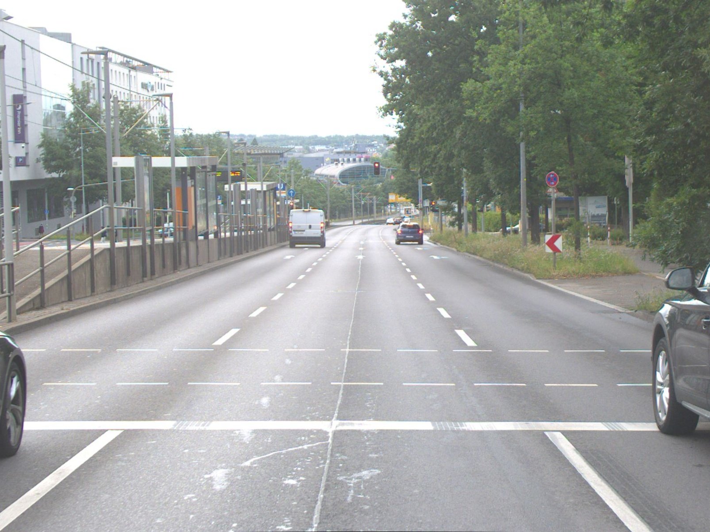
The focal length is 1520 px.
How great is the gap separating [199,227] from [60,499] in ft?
128

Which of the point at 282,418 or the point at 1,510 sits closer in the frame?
the point at 1,510

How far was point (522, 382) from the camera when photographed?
599 inches

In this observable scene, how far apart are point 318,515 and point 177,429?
361 cm

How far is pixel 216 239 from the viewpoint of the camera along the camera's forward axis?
172 ft

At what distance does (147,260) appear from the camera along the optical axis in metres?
36.8

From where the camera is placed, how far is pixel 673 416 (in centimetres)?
1133

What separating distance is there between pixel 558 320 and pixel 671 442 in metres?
14.2

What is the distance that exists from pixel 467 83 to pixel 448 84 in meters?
2.94

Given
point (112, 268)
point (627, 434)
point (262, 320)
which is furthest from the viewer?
point (112, 268)

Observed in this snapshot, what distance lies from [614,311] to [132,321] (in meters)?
8.89

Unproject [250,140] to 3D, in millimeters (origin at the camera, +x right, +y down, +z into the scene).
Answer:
(-4818, -5736, 70067)

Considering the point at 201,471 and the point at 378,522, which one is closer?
the point at 378,522

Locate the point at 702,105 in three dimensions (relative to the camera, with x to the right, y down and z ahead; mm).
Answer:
(5422, -2488, 23697)

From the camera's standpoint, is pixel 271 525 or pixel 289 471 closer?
pixel 271 525

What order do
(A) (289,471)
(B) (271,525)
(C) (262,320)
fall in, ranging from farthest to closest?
(C) (262,320)
(A) (289,471)
(B) (271,525)

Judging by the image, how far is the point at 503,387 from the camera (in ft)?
48.8

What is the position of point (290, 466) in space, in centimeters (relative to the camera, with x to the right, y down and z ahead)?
(-41, 129, 984)

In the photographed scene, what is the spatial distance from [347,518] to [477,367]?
351 inches

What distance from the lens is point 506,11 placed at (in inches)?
2008

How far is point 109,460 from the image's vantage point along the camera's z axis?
990 cm

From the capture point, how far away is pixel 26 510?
8258 mm

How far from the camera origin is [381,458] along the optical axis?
33.7 ft
